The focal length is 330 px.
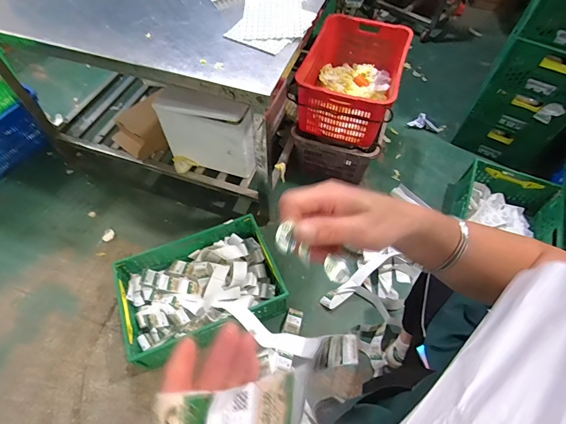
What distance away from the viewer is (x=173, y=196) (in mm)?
1745

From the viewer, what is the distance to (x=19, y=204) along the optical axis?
163.4cm

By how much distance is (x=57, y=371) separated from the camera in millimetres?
1225

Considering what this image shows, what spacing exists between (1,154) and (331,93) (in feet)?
5.73

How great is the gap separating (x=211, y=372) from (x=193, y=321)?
1.18m

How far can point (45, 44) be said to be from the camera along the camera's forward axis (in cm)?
111.1

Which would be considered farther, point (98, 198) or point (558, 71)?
point (98, 198)

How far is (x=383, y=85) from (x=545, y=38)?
0.62 m

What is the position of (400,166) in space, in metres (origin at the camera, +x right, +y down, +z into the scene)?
(0.642, -0.250, 1.808)

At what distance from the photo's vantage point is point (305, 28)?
1.10 metres

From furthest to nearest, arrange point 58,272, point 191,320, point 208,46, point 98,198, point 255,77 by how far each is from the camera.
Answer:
point 98,198
point 58,272
point 191,320
point 208,46
point 255,77

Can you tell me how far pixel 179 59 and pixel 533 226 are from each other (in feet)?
5.59

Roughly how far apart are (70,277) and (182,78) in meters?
1.05

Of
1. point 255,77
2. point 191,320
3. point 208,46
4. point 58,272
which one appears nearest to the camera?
point 255,77

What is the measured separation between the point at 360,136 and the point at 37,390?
5.303 ft

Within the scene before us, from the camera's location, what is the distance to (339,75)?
1692 mm

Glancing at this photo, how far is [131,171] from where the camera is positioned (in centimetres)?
172.0

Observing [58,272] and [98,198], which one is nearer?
[58,272]

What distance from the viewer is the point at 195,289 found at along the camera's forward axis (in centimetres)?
139.1

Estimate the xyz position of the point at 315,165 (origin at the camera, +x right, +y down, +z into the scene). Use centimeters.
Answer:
(16.1, -23.6, 164.3)

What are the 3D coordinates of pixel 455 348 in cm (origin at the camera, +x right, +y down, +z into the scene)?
(46.0, 36.4, 88.6)

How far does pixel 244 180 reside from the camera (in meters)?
1.51
